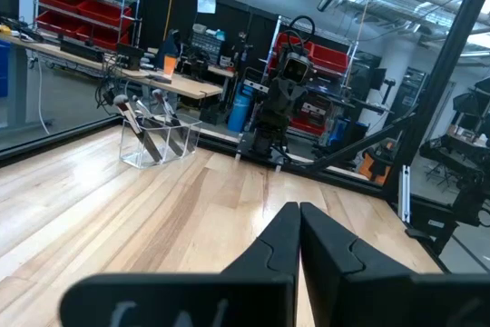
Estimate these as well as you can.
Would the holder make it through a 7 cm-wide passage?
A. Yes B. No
B

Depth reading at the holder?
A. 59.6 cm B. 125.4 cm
A

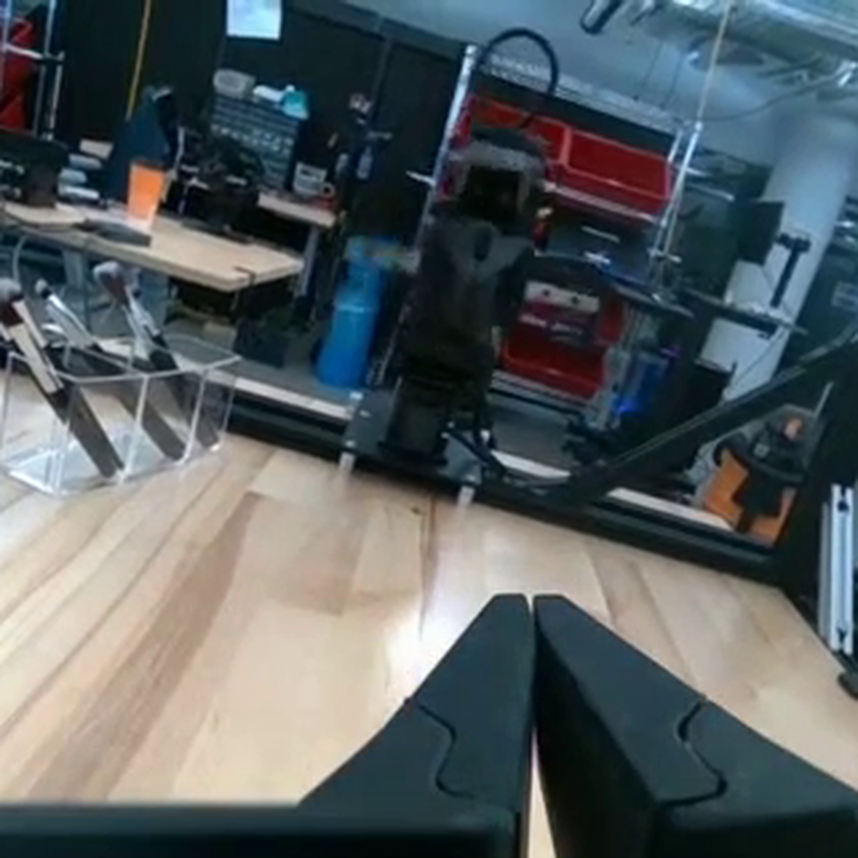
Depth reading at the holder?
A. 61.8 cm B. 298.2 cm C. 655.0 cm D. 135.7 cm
A

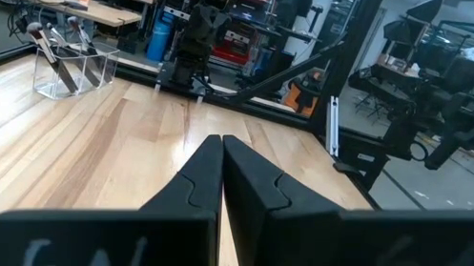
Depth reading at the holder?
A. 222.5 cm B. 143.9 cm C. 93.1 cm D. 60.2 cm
D

